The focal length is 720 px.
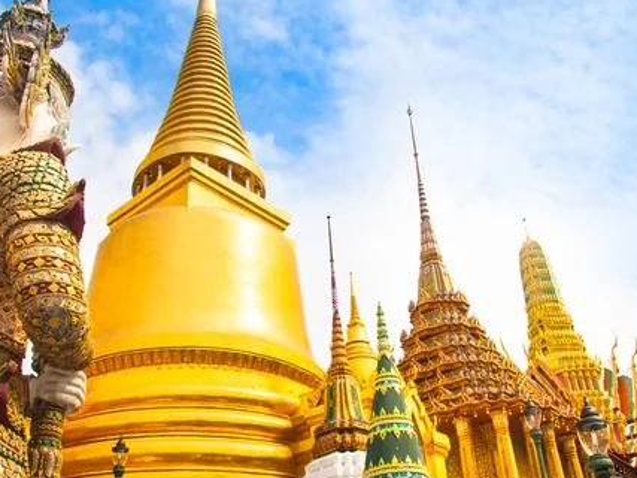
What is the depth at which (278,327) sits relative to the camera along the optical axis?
438 inches

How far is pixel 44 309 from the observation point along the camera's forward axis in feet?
9.37

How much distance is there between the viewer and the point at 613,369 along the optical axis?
2272 cm

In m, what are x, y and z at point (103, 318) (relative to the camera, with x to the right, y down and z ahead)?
(-3.33, 1.24, 10.99)

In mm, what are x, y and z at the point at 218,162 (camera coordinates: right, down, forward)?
(-1837, -1410, 13087)

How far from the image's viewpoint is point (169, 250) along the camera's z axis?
11231 millimetres

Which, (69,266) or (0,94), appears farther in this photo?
(0,94)

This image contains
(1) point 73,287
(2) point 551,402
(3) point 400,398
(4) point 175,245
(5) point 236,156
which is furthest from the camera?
(2) point 551,402

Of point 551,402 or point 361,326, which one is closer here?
point 361,326

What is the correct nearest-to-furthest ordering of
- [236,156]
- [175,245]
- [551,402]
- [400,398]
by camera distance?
[400,398] → [175,245] → [236,156] → [551,402]

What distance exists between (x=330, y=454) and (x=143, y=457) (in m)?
2.36

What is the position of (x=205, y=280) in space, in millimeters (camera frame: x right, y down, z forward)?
(-1747, 631, 10972)

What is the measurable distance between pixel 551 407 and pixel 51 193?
51.1 ft

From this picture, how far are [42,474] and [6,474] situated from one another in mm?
593

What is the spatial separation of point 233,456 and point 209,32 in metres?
10.4

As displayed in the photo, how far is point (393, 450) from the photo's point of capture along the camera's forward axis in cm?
374

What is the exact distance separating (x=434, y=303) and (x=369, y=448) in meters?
15.5

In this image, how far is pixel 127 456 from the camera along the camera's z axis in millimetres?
8802

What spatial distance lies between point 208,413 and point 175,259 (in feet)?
9.01

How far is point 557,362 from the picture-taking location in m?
23.3

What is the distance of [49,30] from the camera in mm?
4377

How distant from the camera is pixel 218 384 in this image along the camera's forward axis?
9.70 m

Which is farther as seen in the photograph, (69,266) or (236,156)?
(236,156)
